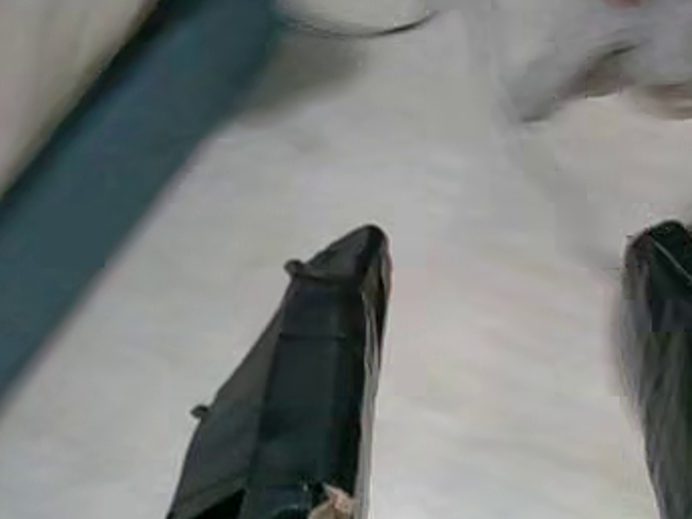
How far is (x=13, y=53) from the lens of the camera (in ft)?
2.027

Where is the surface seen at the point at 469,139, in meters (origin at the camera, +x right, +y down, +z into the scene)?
(0.152, -0.147, 0.984)

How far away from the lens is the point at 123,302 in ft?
2.957

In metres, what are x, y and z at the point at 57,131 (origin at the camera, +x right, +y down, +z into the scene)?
(-0.247, -0.111, 0.715)

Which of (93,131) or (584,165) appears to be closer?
(93,131)

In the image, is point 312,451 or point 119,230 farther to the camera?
point 119,230

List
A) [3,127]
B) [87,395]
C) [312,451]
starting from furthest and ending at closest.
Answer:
[87,395]
[3,127]
[312,451]

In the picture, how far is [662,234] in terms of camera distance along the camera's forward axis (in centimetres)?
9.8

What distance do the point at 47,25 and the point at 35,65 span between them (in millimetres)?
33

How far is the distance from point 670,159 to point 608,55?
0.164 metres

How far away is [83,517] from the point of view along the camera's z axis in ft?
2.692

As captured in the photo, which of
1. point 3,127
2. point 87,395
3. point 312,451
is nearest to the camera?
point 312,451

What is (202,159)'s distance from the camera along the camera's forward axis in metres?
0.987

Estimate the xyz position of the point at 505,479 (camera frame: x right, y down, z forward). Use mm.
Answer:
(153, 208, 789)

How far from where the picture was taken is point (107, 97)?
0.759 metres

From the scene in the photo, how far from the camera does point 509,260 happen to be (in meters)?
0.892

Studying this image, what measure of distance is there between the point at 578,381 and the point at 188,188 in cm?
48.9

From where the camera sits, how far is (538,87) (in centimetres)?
98.3

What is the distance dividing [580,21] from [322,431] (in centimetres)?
100.5

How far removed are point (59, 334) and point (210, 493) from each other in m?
0.867

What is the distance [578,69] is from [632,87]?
0.090 metres

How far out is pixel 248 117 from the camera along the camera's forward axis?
1018 mm
